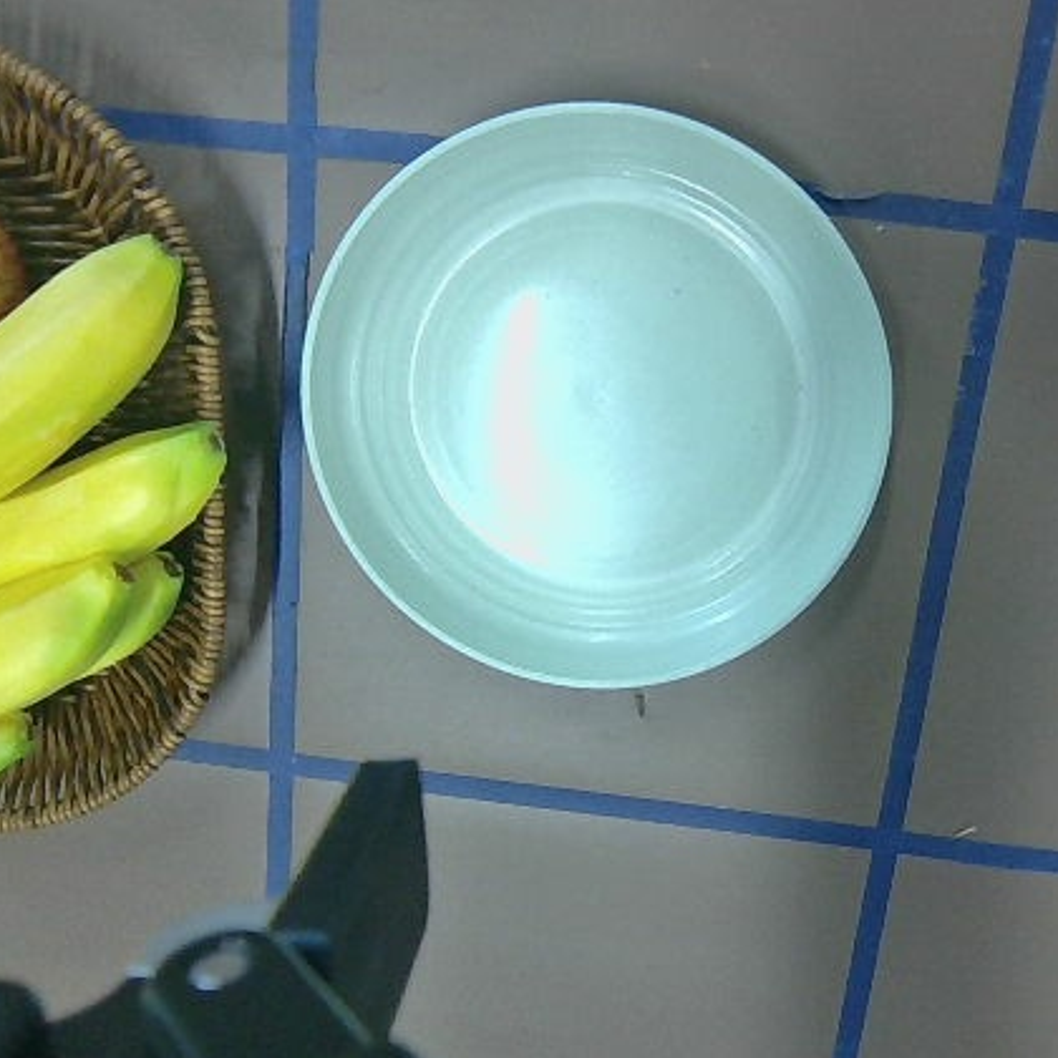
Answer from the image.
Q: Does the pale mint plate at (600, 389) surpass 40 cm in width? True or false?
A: False.
